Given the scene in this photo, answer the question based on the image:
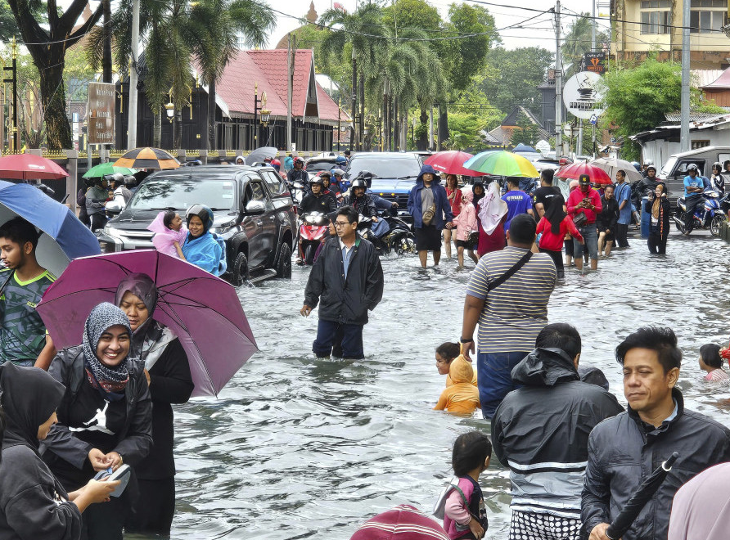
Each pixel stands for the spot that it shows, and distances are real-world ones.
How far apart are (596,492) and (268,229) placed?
48.2 feet

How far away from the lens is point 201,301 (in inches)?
241

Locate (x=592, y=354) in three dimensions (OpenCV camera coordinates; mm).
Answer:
(2490, 929, 12556)

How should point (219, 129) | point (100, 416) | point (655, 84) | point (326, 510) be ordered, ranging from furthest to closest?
point (219, 129)
point (655, 84)
point (326, 510)
point (100, 416)

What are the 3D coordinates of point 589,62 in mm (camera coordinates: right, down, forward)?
(15451, -14272, 78807)

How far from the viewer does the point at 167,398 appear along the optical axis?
581 centimetres

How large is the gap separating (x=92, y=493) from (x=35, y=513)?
534mm

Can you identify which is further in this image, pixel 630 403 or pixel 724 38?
pixel 724 38

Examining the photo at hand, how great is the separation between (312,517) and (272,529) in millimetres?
322

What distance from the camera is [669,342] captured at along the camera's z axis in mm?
4422

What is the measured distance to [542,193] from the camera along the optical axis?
18.7m

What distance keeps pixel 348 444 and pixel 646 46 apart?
74494 mm

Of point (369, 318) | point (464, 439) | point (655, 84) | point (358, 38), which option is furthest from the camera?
point (358, 38)

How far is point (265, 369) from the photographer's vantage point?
11997mm

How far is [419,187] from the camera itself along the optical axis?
2095 centimetres

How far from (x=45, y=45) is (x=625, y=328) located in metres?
29.6

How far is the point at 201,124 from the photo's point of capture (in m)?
62.9

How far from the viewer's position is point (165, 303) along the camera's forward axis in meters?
6.13

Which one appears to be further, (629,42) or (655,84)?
(629,42)

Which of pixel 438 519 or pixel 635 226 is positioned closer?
pixel 438 519

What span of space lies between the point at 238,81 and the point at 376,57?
1510cm

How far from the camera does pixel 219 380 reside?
6.24 meters

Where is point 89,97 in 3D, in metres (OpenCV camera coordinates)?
(-7.03, -4.40, 29.03)
